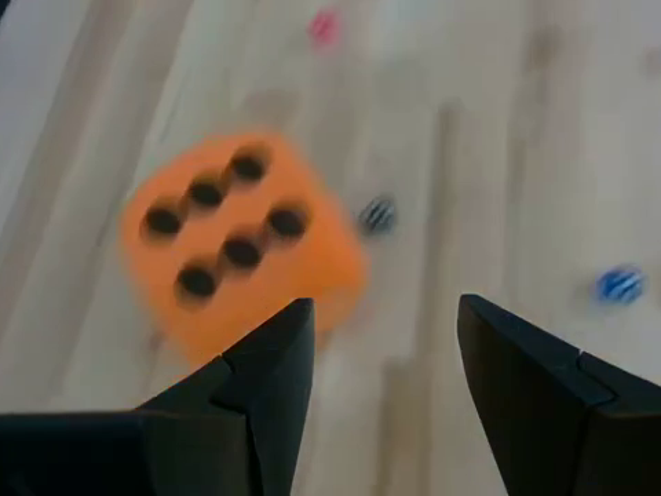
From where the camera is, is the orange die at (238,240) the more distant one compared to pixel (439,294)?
No.
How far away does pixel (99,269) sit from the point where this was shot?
25.7 cm.
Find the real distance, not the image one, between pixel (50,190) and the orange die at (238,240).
18.3 cm.
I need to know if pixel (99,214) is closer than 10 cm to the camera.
No.
